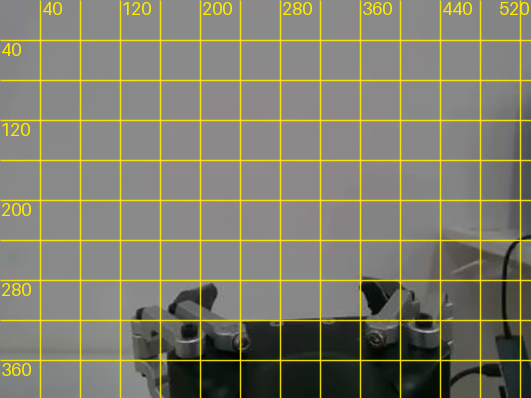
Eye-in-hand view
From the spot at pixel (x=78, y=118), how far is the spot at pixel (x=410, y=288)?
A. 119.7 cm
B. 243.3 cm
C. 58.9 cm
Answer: C
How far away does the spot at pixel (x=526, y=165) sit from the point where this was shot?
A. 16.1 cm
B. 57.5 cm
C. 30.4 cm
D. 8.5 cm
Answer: B
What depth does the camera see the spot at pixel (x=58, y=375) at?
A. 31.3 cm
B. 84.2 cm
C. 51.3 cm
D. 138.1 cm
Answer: C
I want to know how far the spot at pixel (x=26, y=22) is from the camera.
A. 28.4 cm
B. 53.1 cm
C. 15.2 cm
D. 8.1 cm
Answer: B
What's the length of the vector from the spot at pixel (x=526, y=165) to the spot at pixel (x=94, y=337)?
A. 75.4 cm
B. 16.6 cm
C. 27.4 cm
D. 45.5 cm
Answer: A
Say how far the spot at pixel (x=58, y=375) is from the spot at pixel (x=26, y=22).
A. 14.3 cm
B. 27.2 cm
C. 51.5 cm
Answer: C
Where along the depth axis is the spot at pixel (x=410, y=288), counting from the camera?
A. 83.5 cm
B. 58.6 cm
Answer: B
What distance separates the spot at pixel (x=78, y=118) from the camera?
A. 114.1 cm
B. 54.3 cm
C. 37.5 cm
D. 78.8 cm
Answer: B
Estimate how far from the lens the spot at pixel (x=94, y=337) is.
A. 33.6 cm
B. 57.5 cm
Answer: B
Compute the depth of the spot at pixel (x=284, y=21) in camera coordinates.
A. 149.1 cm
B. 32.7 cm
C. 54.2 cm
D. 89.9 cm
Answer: C
